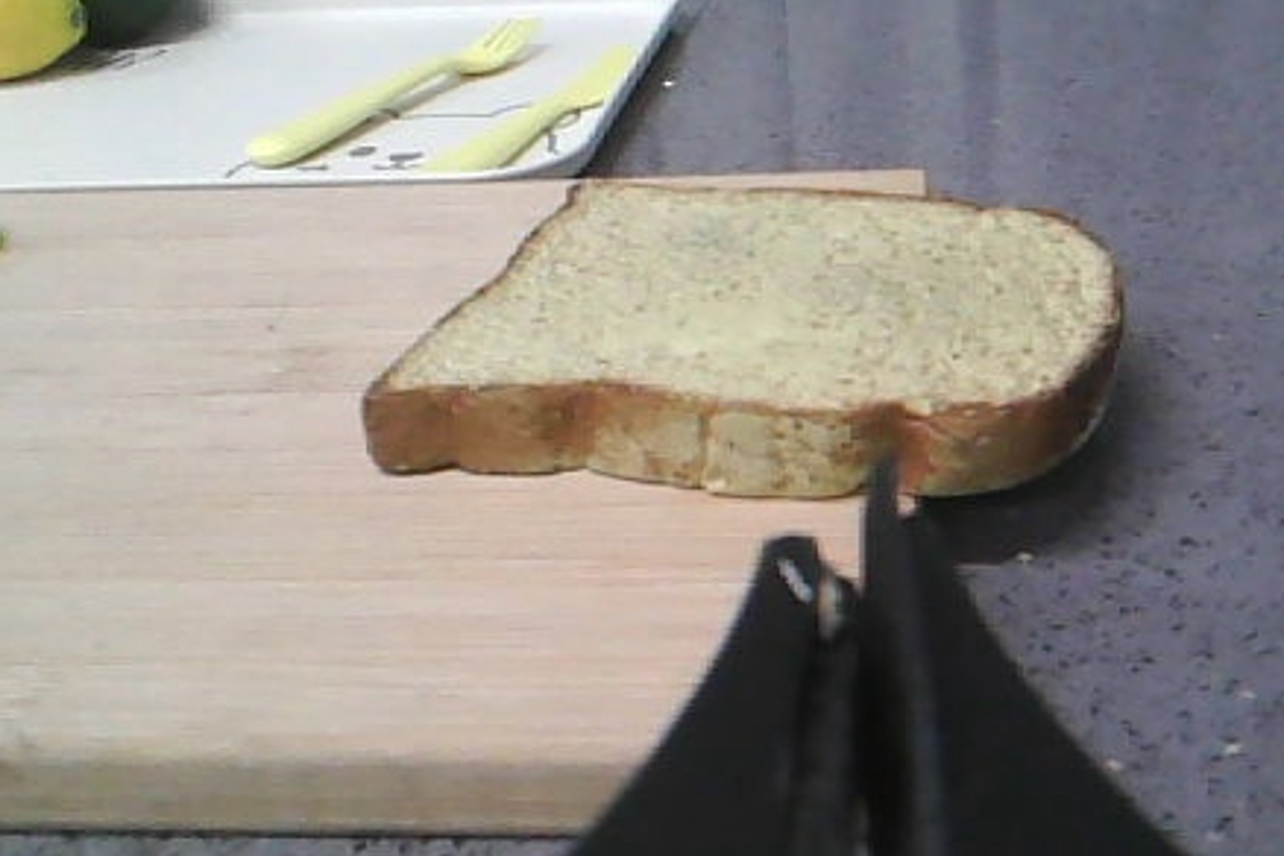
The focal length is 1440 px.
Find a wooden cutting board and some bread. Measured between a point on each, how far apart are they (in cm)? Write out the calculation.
Wooden cutting board: pixel (165, 458), depth: about 29.8 cm
Bread: pixel (781, 326), depth: about 29.9 cm
Gap across the image: about 12.9 cm
Depth gap = 29.9 - 29.8 = 0.1 cm
Total distance = sqrt(gap across the image^2 + depth gap^2) = sqrt(12.9^2 + 0.1^2) = 12.9 cm
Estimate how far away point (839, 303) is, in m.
0.31
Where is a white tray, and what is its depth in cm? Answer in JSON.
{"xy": [165, 89], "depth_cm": 60.1}
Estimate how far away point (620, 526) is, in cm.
26.7
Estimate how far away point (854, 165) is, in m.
0.49
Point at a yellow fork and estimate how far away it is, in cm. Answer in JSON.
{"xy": [382, 101], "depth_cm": 54.1}
